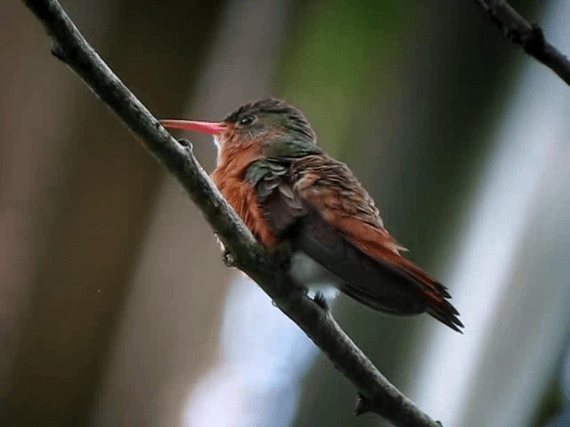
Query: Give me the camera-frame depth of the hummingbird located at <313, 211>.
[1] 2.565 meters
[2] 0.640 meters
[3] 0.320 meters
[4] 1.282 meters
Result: 3
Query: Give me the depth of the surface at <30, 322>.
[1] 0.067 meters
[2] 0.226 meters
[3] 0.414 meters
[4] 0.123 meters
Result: 3
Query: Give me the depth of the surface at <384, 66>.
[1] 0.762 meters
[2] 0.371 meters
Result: 2
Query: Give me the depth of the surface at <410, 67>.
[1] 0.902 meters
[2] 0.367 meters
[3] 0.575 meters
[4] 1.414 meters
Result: 2
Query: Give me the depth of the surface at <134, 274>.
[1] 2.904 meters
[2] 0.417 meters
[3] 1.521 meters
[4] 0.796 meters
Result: 2
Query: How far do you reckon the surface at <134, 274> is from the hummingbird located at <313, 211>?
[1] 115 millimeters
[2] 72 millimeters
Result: 1
